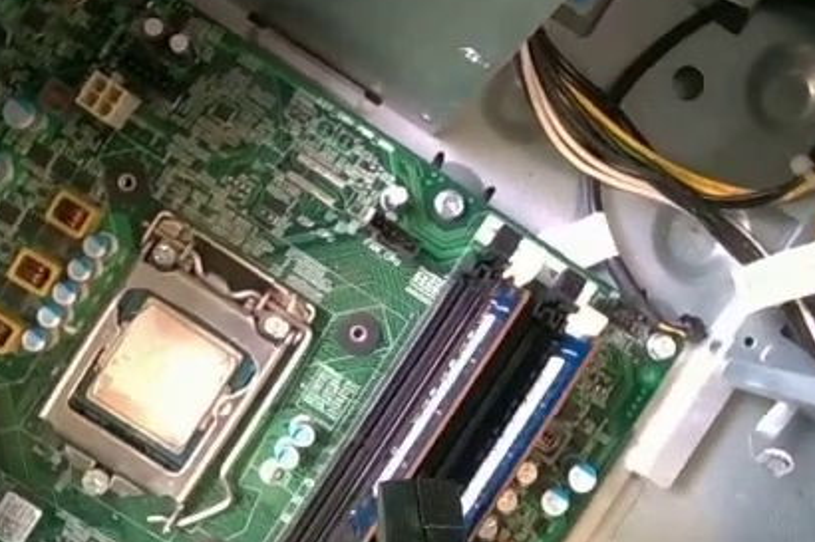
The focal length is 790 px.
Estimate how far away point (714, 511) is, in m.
0.24
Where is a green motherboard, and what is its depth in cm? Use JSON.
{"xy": [56, 149], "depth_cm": 21.0}
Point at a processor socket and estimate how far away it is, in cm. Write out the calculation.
Pixel: (165, 392)
Edges: (114, 474), (245, 260)
Apparent span = sqrt((245 - 114)^2 + (474 - 260)^2) = 251 px
Real span: about 6.8 cm
Distance from the camera = focal length * real span / apparent span = 790 * 6.8 / 251 = 21.4 cm
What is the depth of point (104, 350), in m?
0.21
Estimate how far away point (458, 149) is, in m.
0.23
